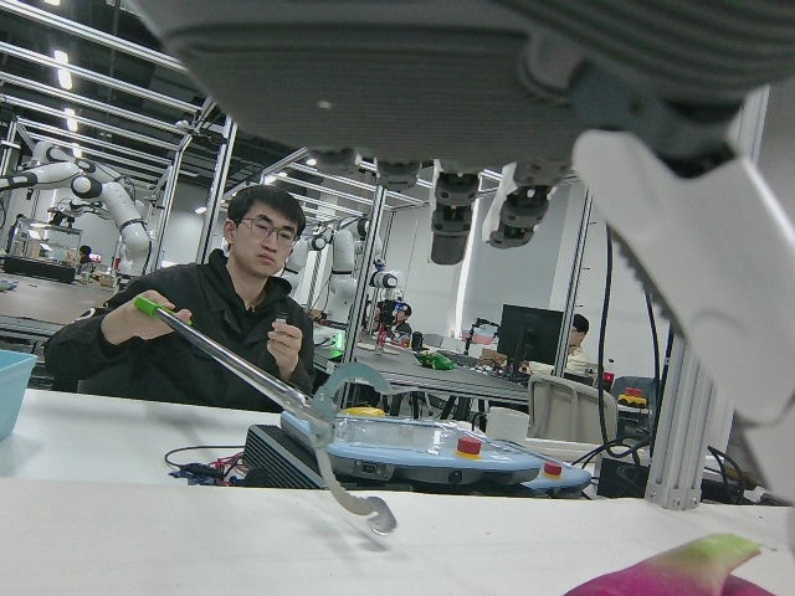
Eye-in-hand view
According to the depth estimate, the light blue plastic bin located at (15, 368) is 74.6 cm from the camera.
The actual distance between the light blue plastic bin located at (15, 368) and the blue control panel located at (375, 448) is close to 48.9 cm.
